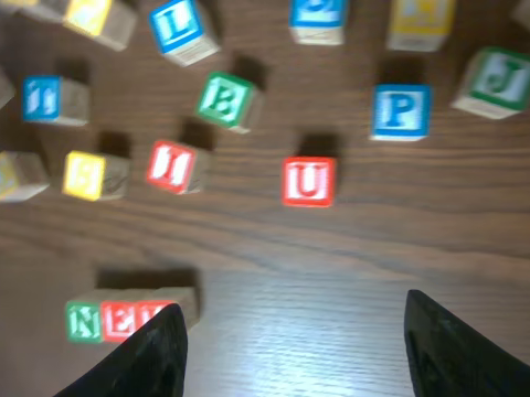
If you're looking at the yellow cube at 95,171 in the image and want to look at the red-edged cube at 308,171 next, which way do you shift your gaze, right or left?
right
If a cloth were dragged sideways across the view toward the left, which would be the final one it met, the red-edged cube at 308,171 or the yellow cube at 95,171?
the yellow cube
